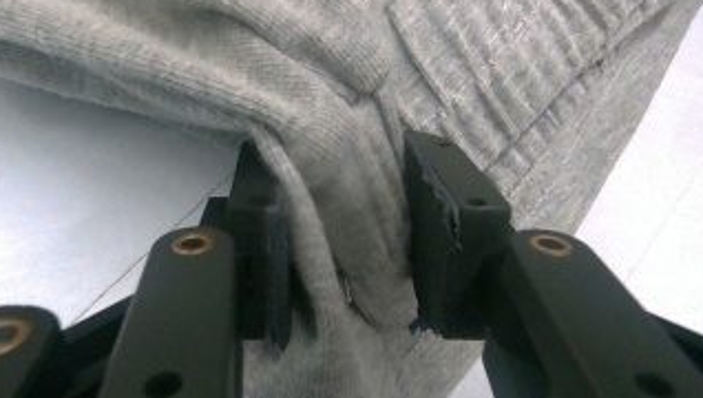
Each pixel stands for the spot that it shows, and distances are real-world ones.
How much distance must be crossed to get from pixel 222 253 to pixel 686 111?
0.495 ft

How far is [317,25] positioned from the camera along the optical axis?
0.073 meters

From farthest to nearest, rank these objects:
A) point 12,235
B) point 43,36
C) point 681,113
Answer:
point 681,113 → point 12,235 → point 43,36

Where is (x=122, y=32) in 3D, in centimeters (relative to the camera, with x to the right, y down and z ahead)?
(-3.4, -2.5, 6.9)

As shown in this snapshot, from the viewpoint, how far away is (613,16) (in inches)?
3.97

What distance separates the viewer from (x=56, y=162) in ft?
0.326

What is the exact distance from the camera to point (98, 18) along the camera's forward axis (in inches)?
2.75

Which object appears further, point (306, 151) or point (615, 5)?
point (615, 5)

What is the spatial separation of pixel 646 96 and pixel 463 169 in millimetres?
86

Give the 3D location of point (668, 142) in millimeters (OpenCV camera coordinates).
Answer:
(92, -16, 147)

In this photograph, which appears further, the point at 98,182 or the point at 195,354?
the point at 98,182

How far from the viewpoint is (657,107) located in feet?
0.490

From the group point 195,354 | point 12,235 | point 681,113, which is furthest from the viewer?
point 681,113

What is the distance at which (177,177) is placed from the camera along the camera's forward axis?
4.17 inches

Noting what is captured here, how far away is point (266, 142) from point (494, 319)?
0.041 meters

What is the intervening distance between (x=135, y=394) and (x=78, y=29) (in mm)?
54

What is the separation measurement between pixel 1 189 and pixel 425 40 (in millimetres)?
90

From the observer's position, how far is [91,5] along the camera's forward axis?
7.1 centimetres

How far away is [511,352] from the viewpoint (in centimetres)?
6.4

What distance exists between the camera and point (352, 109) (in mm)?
75

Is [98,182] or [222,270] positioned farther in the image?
[98,182]

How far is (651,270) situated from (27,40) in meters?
0.151

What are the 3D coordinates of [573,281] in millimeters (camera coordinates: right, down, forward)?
(27, 10, 61)
